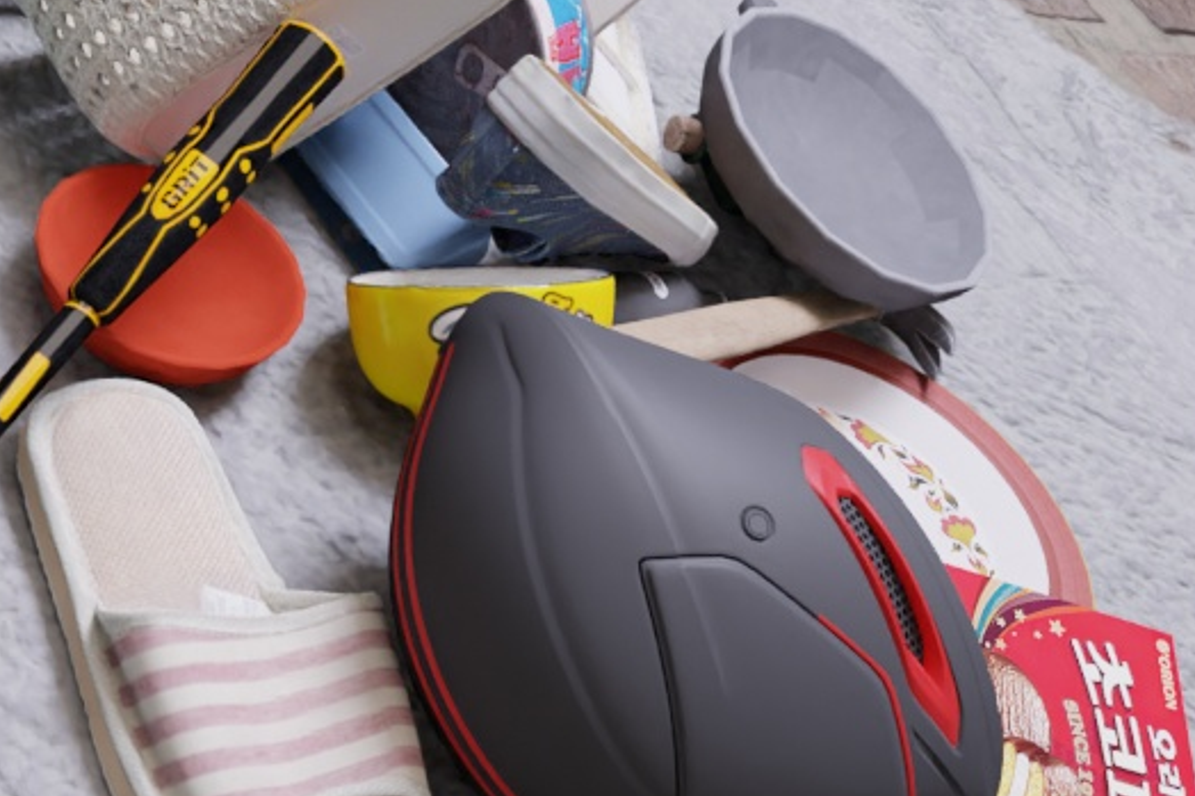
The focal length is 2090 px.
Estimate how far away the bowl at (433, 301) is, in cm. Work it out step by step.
Endpoints: (349, 334), (614, 320)
Real span ≈ 11.6 cm
Apparent span = √((614 − 349)² + (334 − 320)²) = 265 px
Distance from the camera = focal length × real span ÷ apparent span = 2090 × 11.6 ÷ 265 = 91.5 cm
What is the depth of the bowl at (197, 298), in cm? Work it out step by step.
Endpoints: (40, 274), (301, 274)
Real span ≈ 11.3 cm
Apparent span = 301 − 40 = 261 px
Distance from the camera = focal length × real span ÷ apparent span = 2090 × 11.3 ÷ 261 = 90.5 cm
